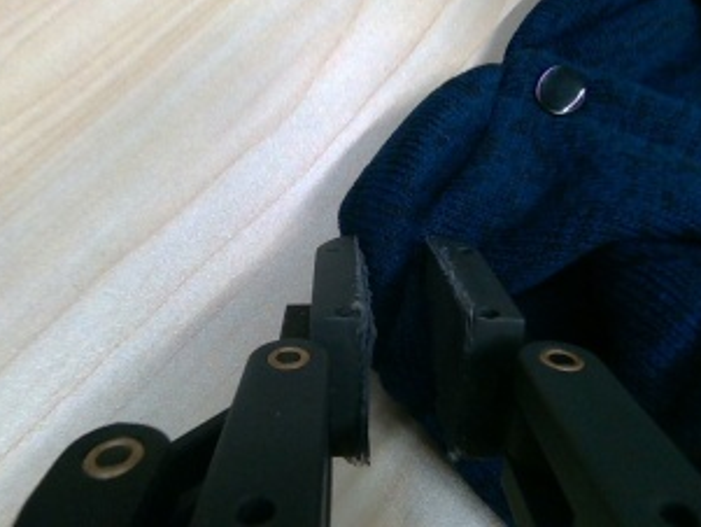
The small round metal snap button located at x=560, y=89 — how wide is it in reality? About 1.1 cm.
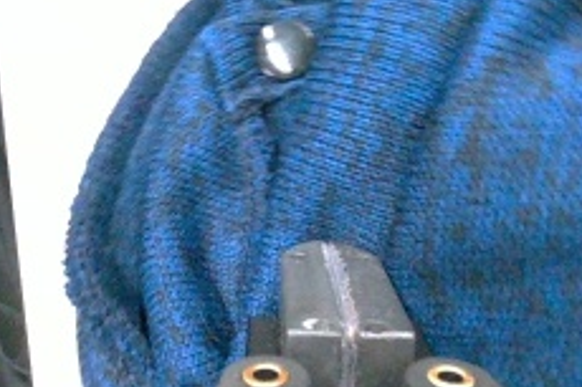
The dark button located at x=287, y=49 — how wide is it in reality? About 1.4 cm.
